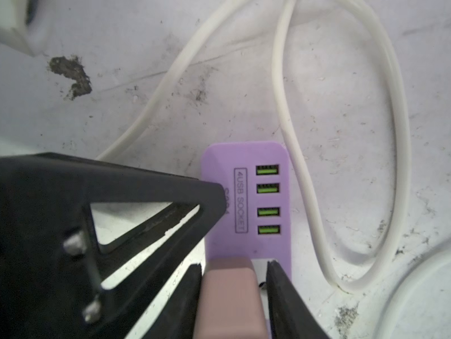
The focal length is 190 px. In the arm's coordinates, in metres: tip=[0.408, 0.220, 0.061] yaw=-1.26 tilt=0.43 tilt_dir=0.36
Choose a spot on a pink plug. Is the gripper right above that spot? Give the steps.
Pink plug: at (229, 293)
Where the gripper would land: (230, 273)
Gap right in the picture ≈ 0.001 m
Gap up in the picture ≈ 0.006 m (measured parallel to the ground, though from here the point appears below the landing spot)
Picture right, in the arm's axes = (cos(yaw), sin(yaw)) = (cos(-1.26), sin(-1.26)) = (0.306, -0.952)
Picture up, in the arm's axes = (-sin(yaw), cos(yaw)) = (0.952, 0.306)
Move = gap right × picture right + gap up × picture up = 0.001 × (0.306, -0.952) + 0.006 × (0.952, 0.306) = (0.006, 0.001) m
Goal = tip + move = (0.408, 0.220) + (0.006, 0.001) = (0.414, 0.221) m
Distance to move = √(0.006² + 0.001²) = 0.006 m
Lined up (within 0.02 m)? 0.006 < 0.02, so yes
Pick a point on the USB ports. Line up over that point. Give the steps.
USB ports: at (268, 188)
Where the gripper would land: (230, 273)
Gap right in the picture ≈ 0.020 m
Gap up in the picture ≈ 0.038 m
Picture right, in the arm's axes = (cos(yaw), sin(yaw)) = (cos(-1.26), sin(-1.26)) = (0.306, -0.952)
Picture up, in the arm's axes = (-sin(yaw), cos(yaw)) = (0.952, 0.306)
Move = gap right × picture right + gap up × picture up = 0.020 × (0.306, -0.952) + 0.038 × (0.952, 0.306) = (0.042, -0.007) m
Goal = tip + move = (0.408, 0.220) + (0.042, -0.007) = (0.450, 0.213) m
Distance to move = √(0.042² + (-0.007)²) = 0.043 m
Lined up already (within 0.02 m)? 0.043 ≥ 0.02, so no
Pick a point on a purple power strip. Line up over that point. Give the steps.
Purple power strip: at (220, 164)
Where the gripper would land: (230, 273)
Gap right in the picture ≈ -0.005 m
Gap up in the picture ≈ 0.050 m
Picture right, in the arm's axes = (cos(yaw), sin(yaw)) = (cos(-1.26), sin(-1.26)) = (0.306, -0.952)
Picture up, in the arm's axes = (-sin(yaw), cos(yaw)) = (0.952, 0.306)
Move = gap right × picture right + gap up × picture up = -0.005 × (0.306, -0.952) + 0.050 × (0.952, 0.306) = (0.046, 0.020) m
Goal = tip + move = (0.408, 0.220) + (0.046, 0.020) = (0.454, 0.240) m
Distance to move = √(0.046² + 0.020²) = 0.050 m
Lined up already (within 0.02 m)? 0.050 ≥ 0.02, so no
